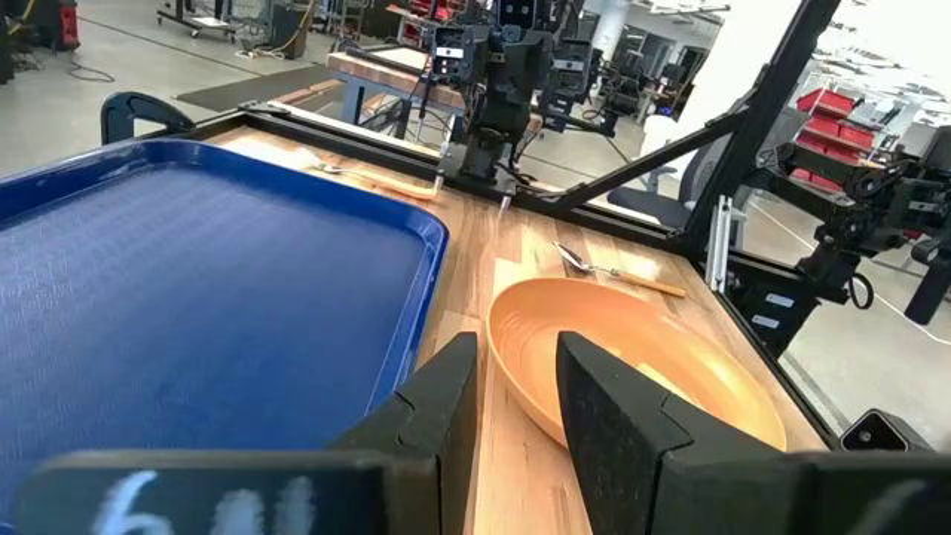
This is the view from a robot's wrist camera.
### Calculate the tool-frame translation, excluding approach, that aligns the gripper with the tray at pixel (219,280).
You'd move 223 millimeters to the left and 83 millimeters down.

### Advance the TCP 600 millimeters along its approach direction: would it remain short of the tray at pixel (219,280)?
No.

